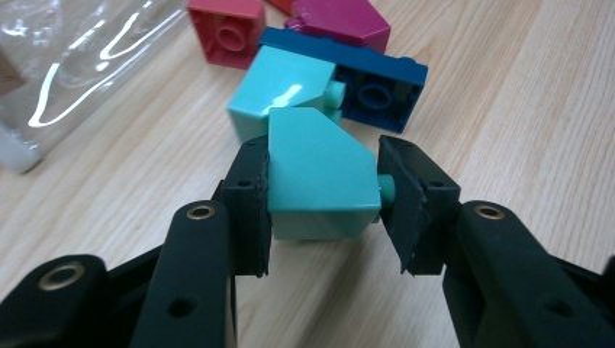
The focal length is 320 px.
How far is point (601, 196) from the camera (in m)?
0.124
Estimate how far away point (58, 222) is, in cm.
12.2
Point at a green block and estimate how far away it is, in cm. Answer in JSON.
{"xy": [324, 197], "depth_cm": 8.3}
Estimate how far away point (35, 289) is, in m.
0.053
